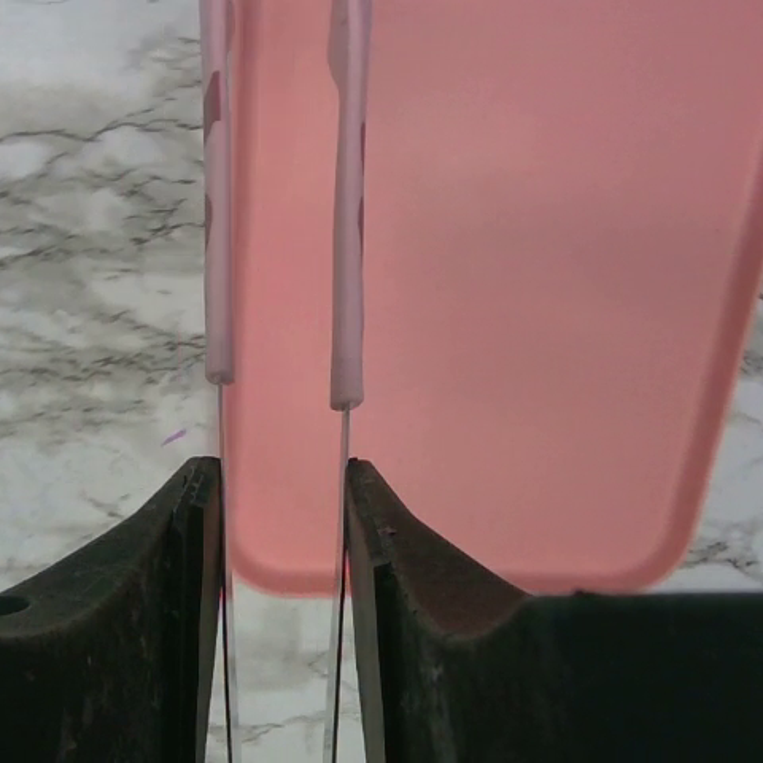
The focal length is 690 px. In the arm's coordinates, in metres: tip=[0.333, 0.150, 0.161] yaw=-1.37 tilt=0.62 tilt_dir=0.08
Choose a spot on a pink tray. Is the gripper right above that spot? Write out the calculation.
Pink tray: pixel (584, 126)
Where the gripper would land: (269, 344)
Gap right in the picture ~ 0.125 m
Gap up in the picture ~ 0.085 m
Picture right, in the arm's axes = (cos(yaw), sin(yaw)) = (cos(-1.37), sin(-1.37)) = (0.199, -0.980)
Picture up, in the arm's axes = (-sin(yaw), cos(yaw)) = (0.980, 0.199)
Move = gap right * picture right + gap up * picture up = 0.125 * (0.199, -0.980) + 0.085 * (0.980, 0.199) = (0.108, -0.106) m
Target = tip + move = (0.333, 0.150) + (0.108, -0.106) = (0.441, 0.044) m
Distance to move = sqrt(0.108**2 + (-0.106)**2) = 0.151 m
Lined up (within 0.02 m)? 0.151 >= 0.02, so no
